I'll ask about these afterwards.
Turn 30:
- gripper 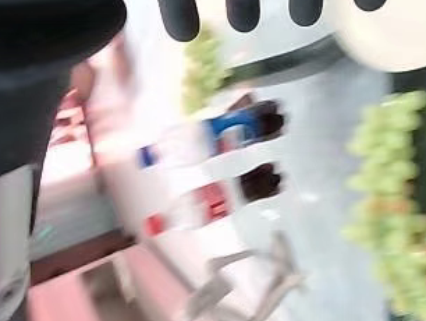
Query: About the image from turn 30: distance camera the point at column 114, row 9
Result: Approximately 6.4 cm
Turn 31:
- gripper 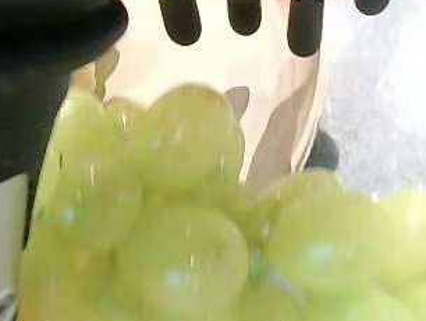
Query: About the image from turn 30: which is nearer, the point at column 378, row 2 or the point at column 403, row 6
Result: The point at column 378, row 2
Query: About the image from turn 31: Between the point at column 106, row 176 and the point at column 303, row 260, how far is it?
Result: Approximately 5.0 cm
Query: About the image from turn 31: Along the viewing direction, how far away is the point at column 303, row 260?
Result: Approximately 10.5 cm
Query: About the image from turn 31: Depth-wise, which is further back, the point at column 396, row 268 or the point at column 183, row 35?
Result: The point at column 183, row 35
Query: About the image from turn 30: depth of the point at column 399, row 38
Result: Approximately 39.3 cm
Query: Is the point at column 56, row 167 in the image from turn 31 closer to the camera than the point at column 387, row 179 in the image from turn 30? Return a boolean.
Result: True
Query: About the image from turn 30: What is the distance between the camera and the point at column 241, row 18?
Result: Approximately 17.3 cm
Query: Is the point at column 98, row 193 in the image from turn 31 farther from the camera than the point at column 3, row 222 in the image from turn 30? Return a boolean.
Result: True
